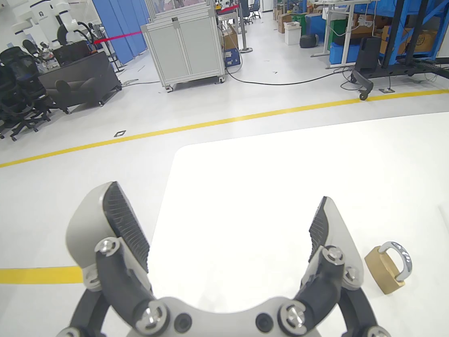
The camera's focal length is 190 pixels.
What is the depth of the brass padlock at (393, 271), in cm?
18.6
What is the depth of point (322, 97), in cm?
197.9
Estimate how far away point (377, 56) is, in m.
1.774
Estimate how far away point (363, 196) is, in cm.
29.9
